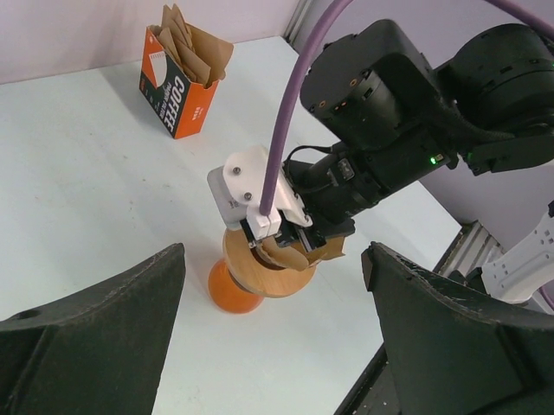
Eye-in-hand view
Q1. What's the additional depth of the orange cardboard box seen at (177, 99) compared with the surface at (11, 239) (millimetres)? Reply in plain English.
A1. Relative to the camera, the orange cardboard box seen at (177, 99) is deeper than the surface at (11, 239) by 130 millimetres.

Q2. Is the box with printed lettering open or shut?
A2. It is open at the top.

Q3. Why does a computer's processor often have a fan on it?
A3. The fan carries away heat so the processor doesn't overheat.

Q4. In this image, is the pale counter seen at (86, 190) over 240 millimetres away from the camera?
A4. Yes

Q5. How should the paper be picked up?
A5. Lightly by the edge, without crushing or tearing it

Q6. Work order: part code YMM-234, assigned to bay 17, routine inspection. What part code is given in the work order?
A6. The part code is YMM-234.

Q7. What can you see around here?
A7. Robot arm, box of brown filters, tan-and-orange round object, white table

